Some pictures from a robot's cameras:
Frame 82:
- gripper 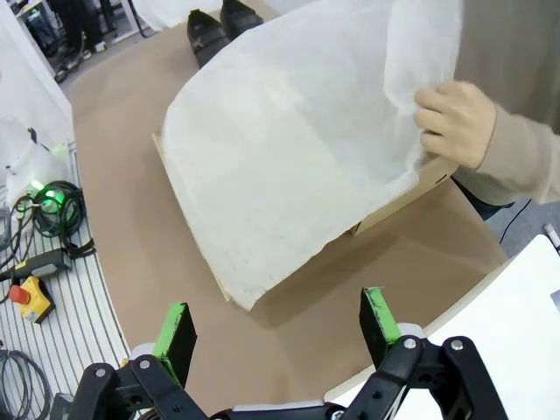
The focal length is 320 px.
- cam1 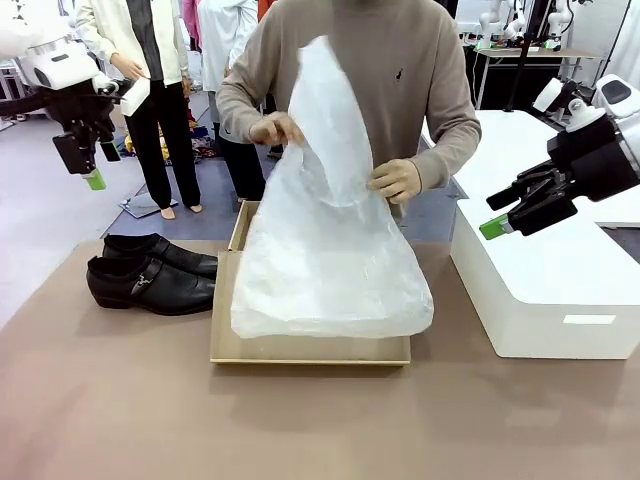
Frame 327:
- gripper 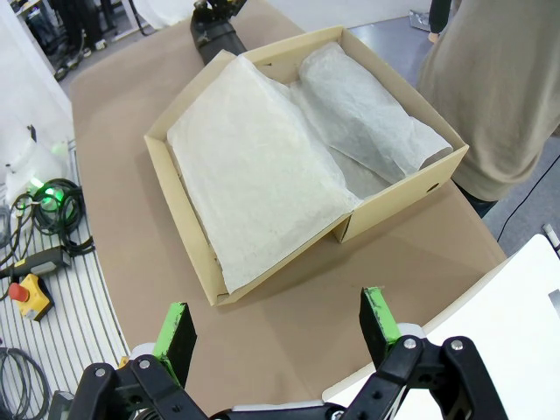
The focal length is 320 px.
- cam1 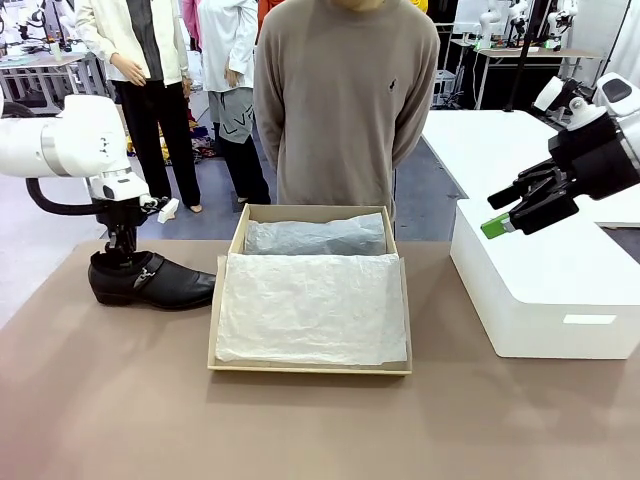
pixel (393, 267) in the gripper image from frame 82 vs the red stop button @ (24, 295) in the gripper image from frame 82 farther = The red stop button @ (24, 295) in the gripper image from frame 82.
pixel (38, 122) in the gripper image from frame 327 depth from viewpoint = 38.1 inches.
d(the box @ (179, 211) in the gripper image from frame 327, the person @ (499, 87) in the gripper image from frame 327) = 22.2 inches.
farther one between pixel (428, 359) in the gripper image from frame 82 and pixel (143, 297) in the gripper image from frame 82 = Pixel (143, 297) in the gripper image from frame 82.
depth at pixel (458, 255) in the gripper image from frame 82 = 17.2 inches.
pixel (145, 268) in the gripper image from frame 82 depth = 18.1 inches.
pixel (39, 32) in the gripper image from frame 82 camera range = 84.2 inches.
